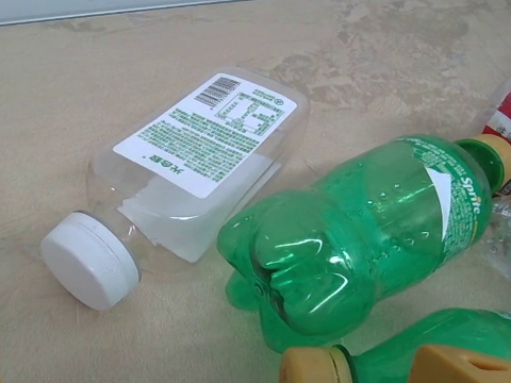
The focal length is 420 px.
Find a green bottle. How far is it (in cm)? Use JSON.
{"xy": [318, 252], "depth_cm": 14.6}
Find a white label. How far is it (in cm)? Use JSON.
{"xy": [204, 137], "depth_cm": 20.4}
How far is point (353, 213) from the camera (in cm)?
15.4
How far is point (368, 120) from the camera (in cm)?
29.1
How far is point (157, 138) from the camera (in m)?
0.201
